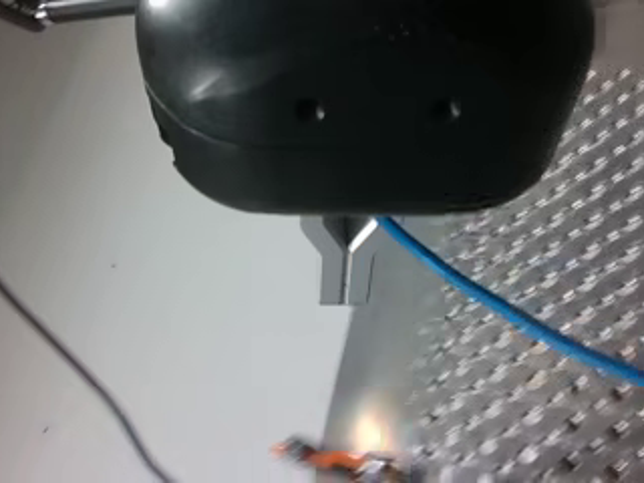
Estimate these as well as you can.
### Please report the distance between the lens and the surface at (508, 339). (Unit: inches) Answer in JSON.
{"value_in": 13.6}

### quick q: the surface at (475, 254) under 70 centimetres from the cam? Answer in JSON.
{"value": true}

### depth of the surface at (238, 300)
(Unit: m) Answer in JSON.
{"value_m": 0.457}

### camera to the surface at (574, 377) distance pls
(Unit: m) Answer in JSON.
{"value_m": 0.326}

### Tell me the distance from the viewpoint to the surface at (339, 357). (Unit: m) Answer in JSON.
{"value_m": 0.400}

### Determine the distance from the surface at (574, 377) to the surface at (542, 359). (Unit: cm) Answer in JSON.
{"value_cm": 1.8}

